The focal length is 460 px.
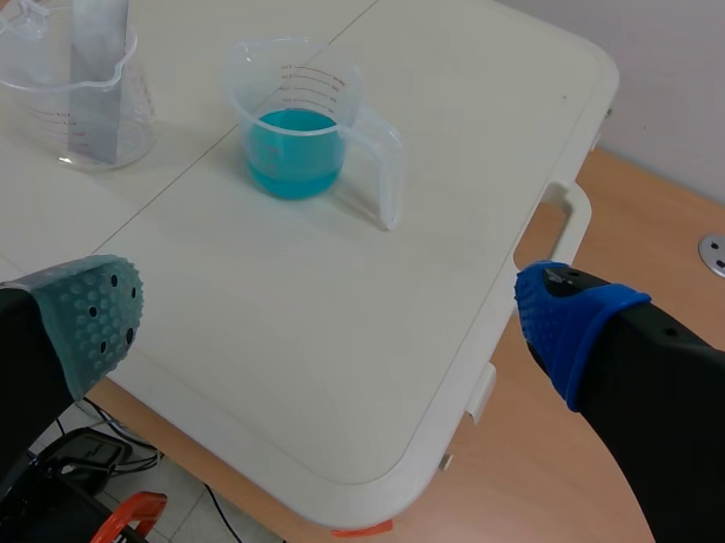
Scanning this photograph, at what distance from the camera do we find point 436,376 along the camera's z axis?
1.011 ft

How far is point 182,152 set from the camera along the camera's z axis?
0.378 meters

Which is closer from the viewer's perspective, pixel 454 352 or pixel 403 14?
pixel 454 352

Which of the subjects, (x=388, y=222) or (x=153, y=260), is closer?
(x=153, y=260)

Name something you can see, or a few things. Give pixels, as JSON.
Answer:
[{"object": "blue beaker", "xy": [296, 132]}]

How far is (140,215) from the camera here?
34.6 centimetres

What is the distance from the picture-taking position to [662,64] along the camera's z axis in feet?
1.974

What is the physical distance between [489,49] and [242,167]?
0.293 m

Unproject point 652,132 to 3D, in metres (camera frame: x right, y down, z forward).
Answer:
(0.439, -0.211, 0.677)

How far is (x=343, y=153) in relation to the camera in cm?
34.6

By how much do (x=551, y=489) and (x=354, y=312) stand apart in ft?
1.068

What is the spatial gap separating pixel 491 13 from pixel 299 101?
286mm

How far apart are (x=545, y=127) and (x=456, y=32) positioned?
15.2 cm

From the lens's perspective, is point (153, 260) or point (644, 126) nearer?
point (153, 260)

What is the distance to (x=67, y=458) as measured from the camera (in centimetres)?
45.0

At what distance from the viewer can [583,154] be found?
16.46 inches

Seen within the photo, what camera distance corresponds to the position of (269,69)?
13.24 inches

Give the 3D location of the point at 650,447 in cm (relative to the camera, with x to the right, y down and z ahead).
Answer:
(4.8, 3.0, 7.6)
